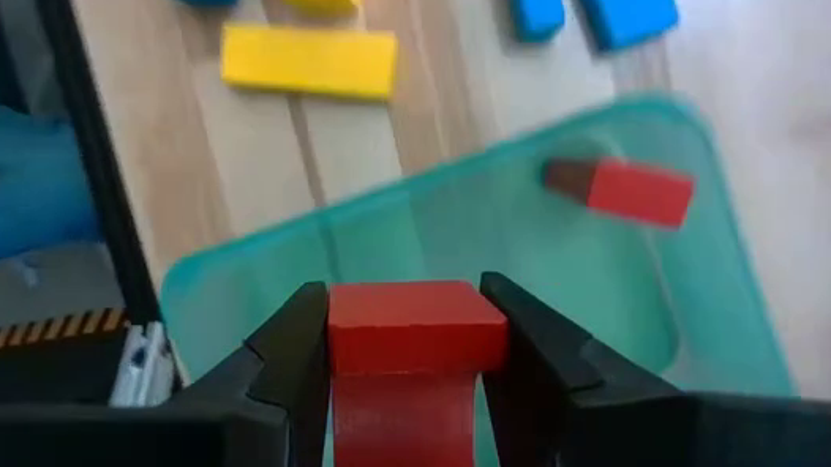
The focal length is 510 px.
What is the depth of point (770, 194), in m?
0.189
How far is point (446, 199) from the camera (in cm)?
22.0
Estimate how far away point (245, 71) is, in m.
0.219
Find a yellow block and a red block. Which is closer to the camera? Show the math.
Yellow block: pixel (324, 62), depth ≈ 20.9 cm
Red block: pixel (640, 191), depth ≈ 13.0 cm
Depths: 13.0 < 20.9
Closer: red block
